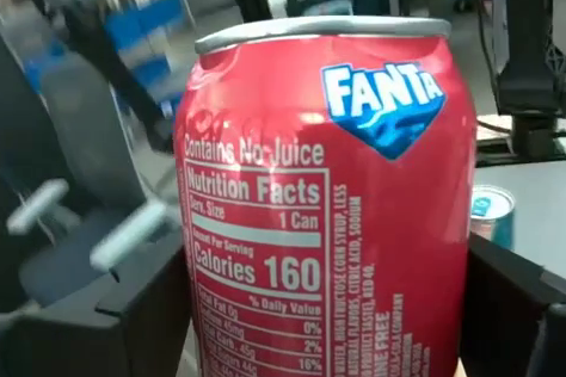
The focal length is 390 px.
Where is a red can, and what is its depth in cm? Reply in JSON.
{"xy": [326, 143], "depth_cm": 5.7}
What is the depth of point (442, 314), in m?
0.071
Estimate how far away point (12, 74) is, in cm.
190.6
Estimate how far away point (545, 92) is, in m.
0.496
